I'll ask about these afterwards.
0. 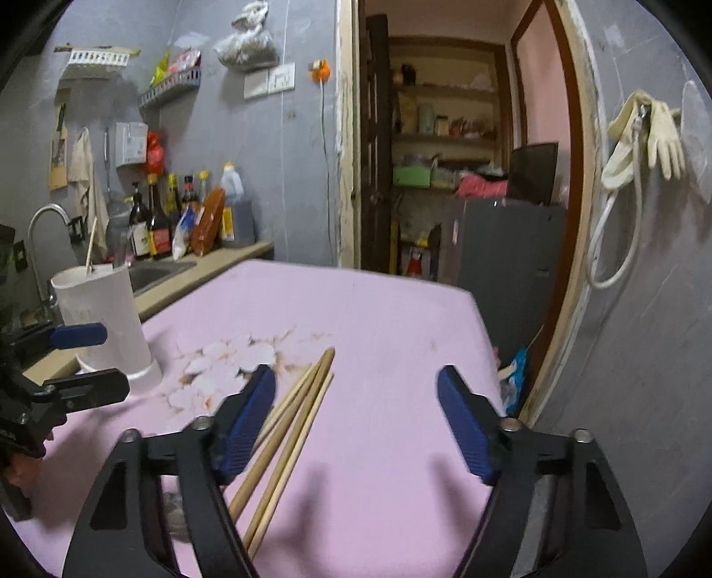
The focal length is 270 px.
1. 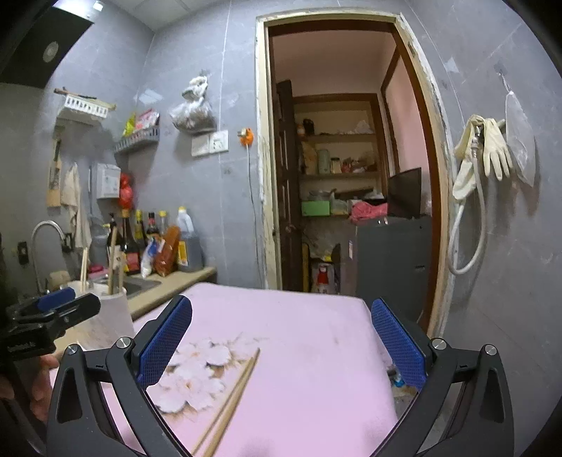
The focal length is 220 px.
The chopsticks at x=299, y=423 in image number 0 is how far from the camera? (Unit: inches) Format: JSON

{"estimate_in": 8.0}

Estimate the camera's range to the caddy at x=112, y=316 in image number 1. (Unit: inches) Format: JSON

{"estimate_in": 8.4}

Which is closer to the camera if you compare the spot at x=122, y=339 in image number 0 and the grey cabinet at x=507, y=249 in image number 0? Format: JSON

{"estimate": "spot at x=122, y=339 in image number 0"}

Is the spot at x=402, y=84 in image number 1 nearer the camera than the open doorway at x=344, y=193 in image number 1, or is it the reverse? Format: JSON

{"estimate": "spot at x=402, y=84 in image number 1"}

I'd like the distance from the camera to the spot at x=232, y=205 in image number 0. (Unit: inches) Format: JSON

{"estimate_in": 26.6}

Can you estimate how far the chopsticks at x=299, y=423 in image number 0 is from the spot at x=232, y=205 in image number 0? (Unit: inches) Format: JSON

{"estimate_in": 26.0}

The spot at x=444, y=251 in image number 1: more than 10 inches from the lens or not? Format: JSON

{"estimate": true}

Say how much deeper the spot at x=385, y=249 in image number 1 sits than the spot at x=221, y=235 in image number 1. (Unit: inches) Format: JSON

{"estimate_in": 8.4}

